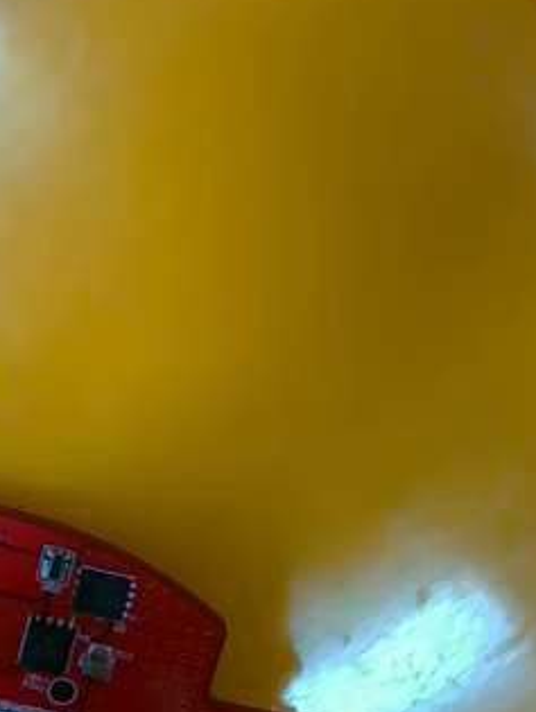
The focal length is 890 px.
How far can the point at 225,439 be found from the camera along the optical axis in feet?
0.34

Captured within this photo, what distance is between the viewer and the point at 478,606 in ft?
0.38

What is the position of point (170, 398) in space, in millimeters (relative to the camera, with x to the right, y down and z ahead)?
(-11, 5, 102)

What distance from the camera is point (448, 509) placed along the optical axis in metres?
0.11

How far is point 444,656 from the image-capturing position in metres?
0.12

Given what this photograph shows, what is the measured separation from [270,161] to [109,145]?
0.02 metres

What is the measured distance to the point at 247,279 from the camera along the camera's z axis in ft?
0.32

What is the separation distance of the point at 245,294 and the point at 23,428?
0.098ft

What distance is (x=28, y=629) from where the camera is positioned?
0.11 meters

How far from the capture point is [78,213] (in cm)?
9.4

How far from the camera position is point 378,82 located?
0.307 ft

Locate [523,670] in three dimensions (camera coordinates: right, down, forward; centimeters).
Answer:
(3.3, 4.1, 11.9)

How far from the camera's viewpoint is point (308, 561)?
0.11 metres

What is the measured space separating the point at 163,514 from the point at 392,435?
2.9cm

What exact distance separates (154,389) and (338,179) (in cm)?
3.1

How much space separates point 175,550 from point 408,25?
0.07 metres

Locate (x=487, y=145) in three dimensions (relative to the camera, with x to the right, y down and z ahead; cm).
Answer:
(2.3, -2.2, 9.7)
